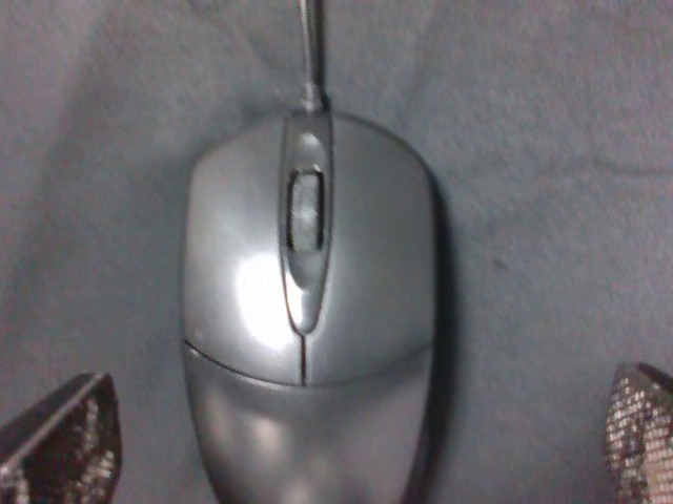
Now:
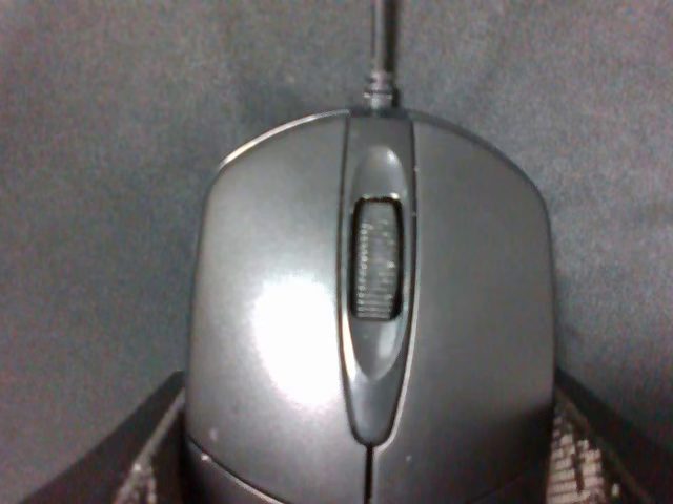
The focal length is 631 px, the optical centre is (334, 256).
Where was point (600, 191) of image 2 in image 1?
[509, 155]
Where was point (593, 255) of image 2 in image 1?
[508, 204]
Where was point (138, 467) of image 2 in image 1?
moved
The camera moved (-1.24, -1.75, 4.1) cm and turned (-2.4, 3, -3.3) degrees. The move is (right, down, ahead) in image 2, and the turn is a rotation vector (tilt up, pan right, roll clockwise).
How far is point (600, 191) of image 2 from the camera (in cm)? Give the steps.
Match in image 1: (509, 155)
Lens distortion: small
With the camera's turn undone = (509, 155) rotated by (2.4, -3, 3.3) degrees = (481, 139)
Disparity in x = 481 - 600 = -119 px
Pixels from centre = 481 - 334 = 147 px
Depth = (focal length * move right - pixels from centre * move ahead) / disparity = (631 * (-1.24) - 147 * 4.1) / (-119) = (-782.44 - 602.7) / (-119) = -1385.14 / (-119) = 11.6 cm
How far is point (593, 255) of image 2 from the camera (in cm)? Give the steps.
Match in image 1: (508, 204)
Lens distortion: small
With the camera's turn undone = (508, 204) rotated by (2.4, -3, 3.3) degrees = (477, 187)
Disparity in x = 477 - 593 = -116 px
Pixels from centre = 477 - 334 = 143 px
Depth = (focal length * move right - pixels from centre * move ahead) / disparity = (631 * (-1.24) - 143 * 4.1) / (-116) = (-782.44 - 586.3) / (-116) = -1368.74 / (-116) = 11.8 cm
